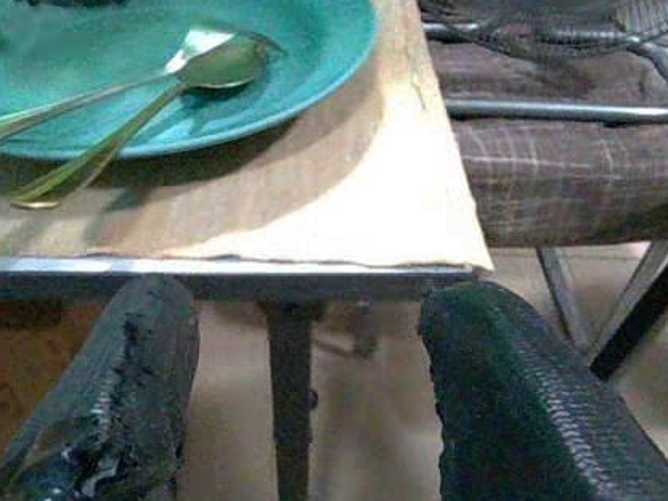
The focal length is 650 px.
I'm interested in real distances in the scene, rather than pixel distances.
d(pixel x=288, y=429, pixel x=362, y=386) - 20.7 inches
depth reading for pixel x=540, y=453 - 2.6 inches
pixel x=124, y=52 distance from pixel x=318, y=53 - 4.3 inches
pixel x=318, y=53 observed depth - 12.8 inches
camera range to pixel x=362, y=386 - 37.3 inches
